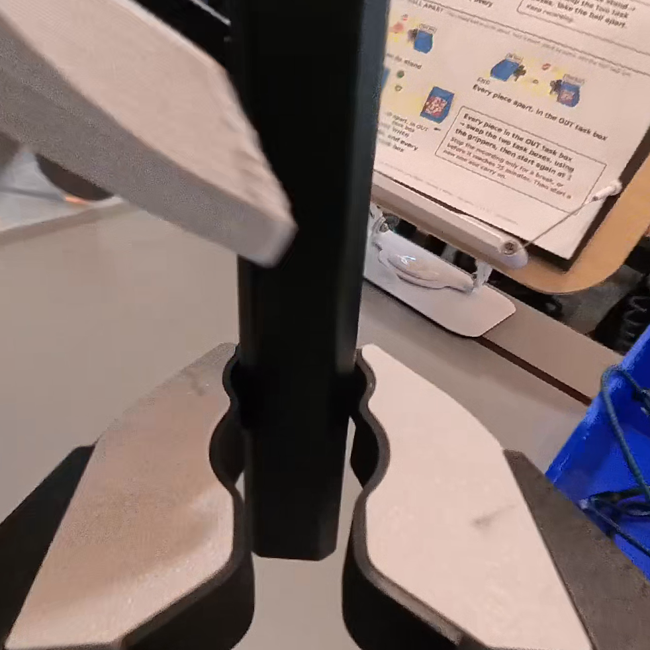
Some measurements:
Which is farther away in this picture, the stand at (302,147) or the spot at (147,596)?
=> the stand at (302,147)
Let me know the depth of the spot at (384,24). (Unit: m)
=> 0.08 m
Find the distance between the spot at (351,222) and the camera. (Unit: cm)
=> 9 cm
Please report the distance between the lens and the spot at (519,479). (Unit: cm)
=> 9 cm
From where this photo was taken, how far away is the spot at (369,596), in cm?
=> 7 cm
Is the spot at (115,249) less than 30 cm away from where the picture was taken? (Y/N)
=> N
